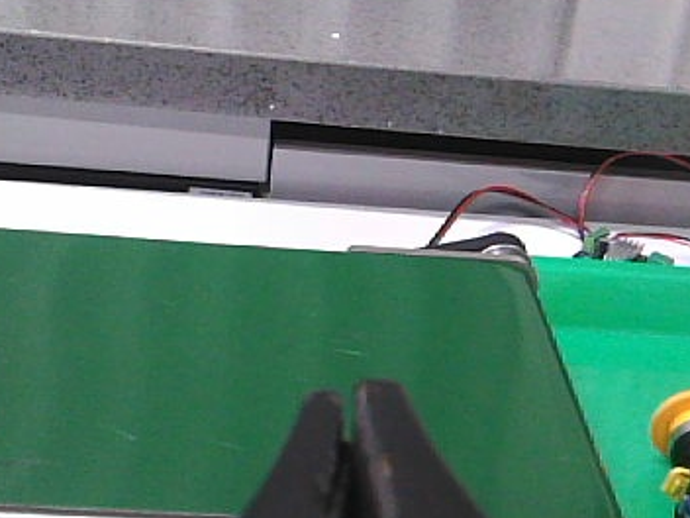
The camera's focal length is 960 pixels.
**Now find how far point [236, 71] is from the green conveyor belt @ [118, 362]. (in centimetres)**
around 25.4 cm

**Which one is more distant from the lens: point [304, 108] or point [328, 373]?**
point [304, 108]

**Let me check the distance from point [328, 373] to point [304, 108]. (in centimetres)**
around 25.2 cm

